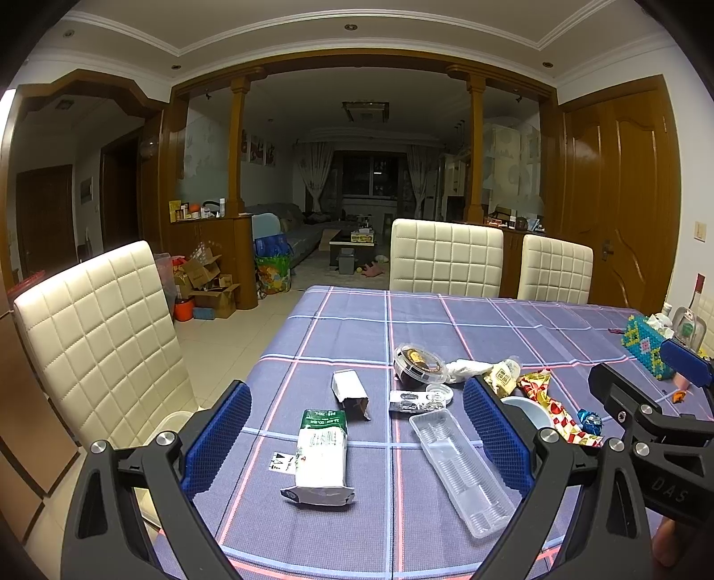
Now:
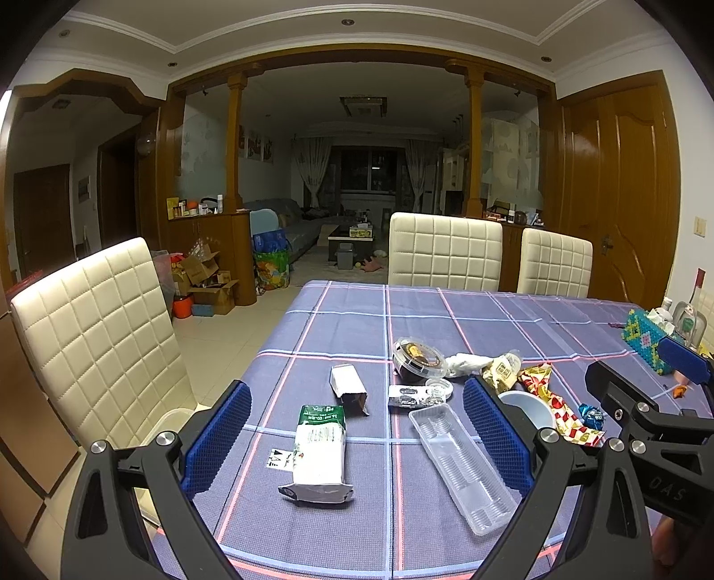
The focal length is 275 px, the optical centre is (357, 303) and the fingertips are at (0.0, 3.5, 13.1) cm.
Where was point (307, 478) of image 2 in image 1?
[309, 480]
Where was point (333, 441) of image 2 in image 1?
[335, 445]
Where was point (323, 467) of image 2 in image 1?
[325, 470]
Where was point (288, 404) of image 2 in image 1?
[289, 408]
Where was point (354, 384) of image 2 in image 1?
[355, 389]
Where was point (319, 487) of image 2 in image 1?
[321, 490]
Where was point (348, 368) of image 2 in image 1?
[349, 373]
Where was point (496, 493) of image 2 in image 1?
[495, 496]
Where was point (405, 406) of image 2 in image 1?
[406, 411]
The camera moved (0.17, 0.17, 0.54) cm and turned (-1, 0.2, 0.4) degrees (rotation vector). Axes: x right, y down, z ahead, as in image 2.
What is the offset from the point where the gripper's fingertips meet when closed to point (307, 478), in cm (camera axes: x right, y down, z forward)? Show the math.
Same point in image 1: (309, 480)
Lens distortion: too large to triangulate
Estimated depth ~ 19.9 cm
Right of the camera ~ -4.3 cm
Down from the camera ~ 15.1 cm
Offset = (right, down, depth) - fingertips = (-4.3, 15.1, 19.9) - (0.0, 3.5, 13.1) = (-4.3, 11.6, 6.8) cm
Between the fingers? no
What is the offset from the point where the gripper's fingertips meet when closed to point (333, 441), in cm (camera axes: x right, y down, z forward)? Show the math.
Same point in image 1: (335, 445)
Lens distortion: too large to triangulate
Estimated depth ~ 23.9 cm
Right of the camera ~ -2.3 cm
Down from the camera ~ 13.3 cm
Offset = (right, down, depth) - fingertips = (-2.3, 13.3, 23.9) - (0.0, 3.5, 13.1) = (-2.3, 9.8, 10.8) cm
Between the fingers? no
